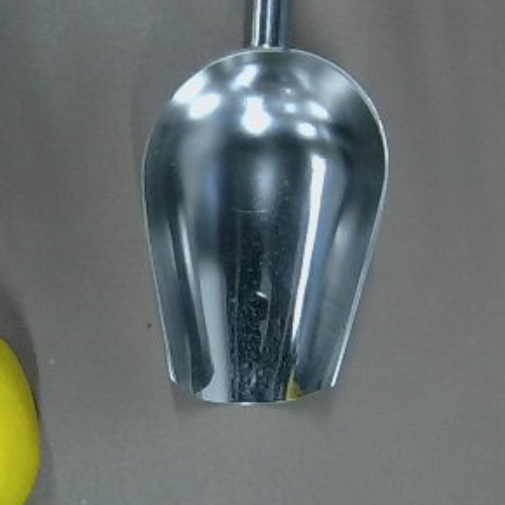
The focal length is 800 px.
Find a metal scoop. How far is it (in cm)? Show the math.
Pixel: (267, 228)
Opposite edges: (147, 151), (387, 151)
Size in pixels = 387 - 147 = 240 px
Actual size ≈ 9.5 cm
Distance from the camera = focal length * actual size / size in pixels = 800 * 9.5 / 240 = 31.7 cm
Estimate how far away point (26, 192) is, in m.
0.355
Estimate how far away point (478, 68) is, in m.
0.358
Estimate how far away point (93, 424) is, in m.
0.360
